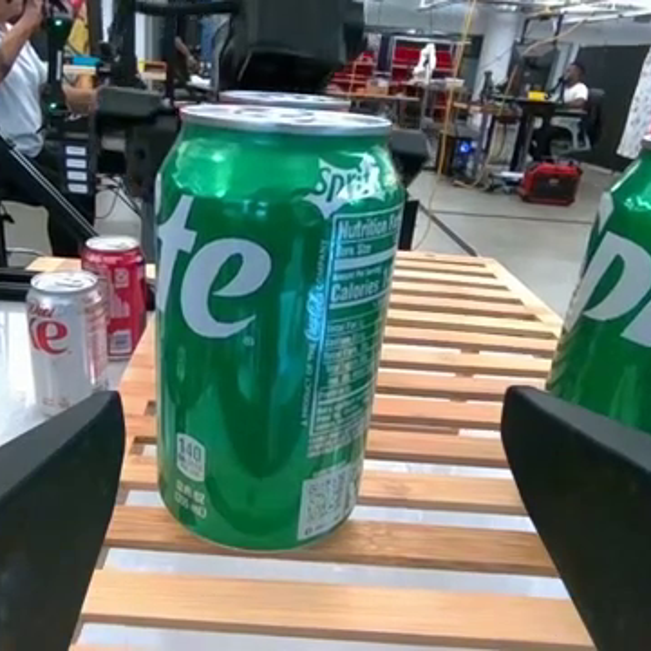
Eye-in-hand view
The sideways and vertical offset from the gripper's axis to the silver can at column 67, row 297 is 17.2 cm left and 9.5 cm down.
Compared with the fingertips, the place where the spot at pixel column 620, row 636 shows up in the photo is lower.
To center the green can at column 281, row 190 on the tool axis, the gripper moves 0.6 cm left and 3.7 cm up.
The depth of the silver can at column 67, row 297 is 49.0 cm.
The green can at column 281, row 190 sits 13.2 cm from the camera.
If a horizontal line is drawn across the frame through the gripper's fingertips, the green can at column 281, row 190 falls above it.
